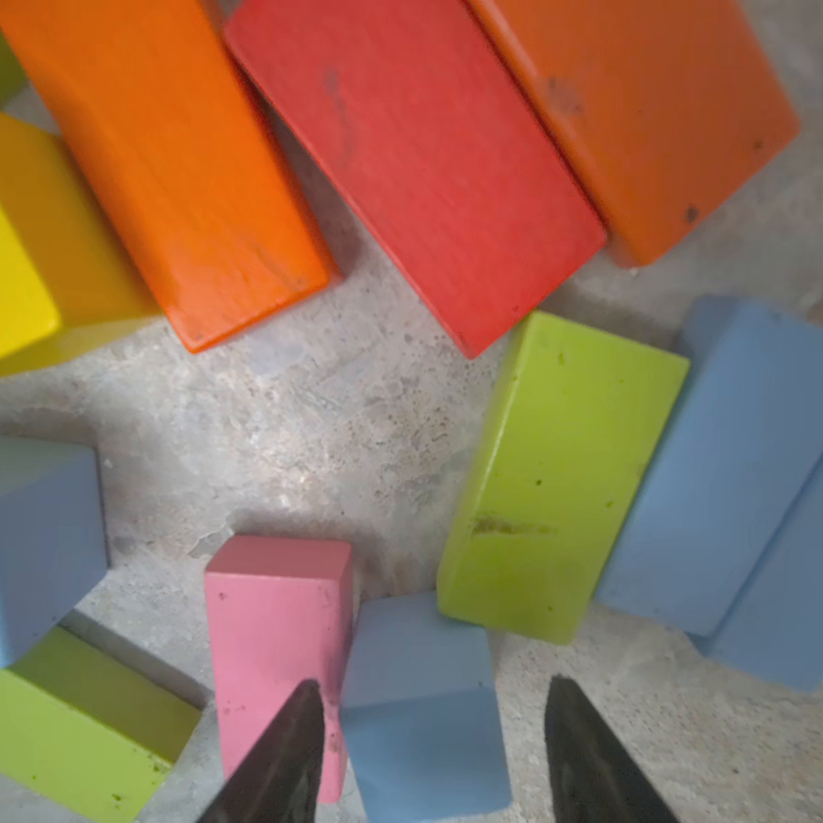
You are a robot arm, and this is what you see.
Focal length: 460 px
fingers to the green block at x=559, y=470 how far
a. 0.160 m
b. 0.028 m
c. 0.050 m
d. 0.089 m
c
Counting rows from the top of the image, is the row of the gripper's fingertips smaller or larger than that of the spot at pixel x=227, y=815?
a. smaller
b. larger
a
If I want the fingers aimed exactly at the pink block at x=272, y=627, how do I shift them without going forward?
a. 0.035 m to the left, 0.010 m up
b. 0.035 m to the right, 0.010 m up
a
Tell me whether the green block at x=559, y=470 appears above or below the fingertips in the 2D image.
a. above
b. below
a
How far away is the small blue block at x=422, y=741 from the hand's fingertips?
0.009 m
